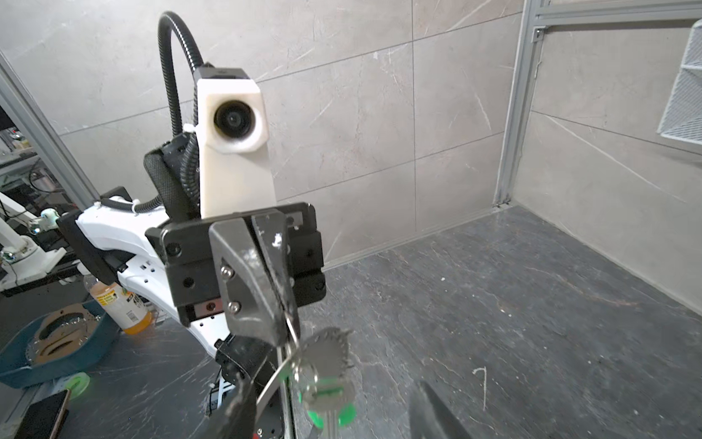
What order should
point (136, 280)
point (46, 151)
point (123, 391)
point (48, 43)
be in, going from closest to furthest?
point (136, 280) < point (48, 43) < point (46, 151) < point (123, 391)

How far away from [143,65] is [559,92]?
34.10 inches

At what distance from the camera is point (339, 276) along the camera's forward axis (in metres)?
0.713

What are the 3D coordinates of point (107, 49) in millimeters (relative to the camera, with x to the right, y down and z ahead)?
(-423, -276, 476)

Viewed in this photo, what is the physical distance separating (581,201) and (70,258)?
1.591 meters

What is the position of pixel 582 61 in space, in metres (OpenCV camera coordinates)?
(0.472, -0.301, 0.630)

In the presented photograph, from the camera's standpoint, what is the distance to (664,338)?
492mm

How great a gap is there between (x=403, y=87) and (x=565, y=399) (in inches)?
24.44

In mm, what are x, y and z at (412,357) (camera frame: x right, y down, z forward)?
(112, 238, 519)

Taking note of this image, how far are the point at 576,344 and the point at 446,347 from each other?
210 mm

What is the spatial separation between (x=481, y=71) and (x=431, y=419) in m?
0.802

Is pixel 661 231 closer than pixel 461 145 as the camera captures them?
Yes

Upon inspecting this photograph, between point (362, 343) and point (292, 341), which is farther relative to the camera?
point (362, 343)

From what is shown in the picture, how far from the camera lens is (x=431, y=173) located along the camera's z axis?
806 millimetres

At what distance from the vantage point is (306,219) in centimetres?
20.6

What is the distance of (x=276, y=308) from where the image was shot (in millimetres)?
119

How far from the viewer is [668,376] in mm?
448

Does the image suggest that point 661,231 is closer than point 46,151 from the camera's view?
No

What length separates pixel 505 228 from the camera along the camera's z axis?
0.766 metres

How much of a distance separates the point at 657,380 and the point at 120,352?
39.42 inches

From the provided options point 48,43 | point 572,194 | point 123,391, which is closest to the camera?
point 48,43

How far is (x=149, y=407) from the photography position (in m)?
0.498

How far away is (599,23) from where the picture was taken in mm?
586
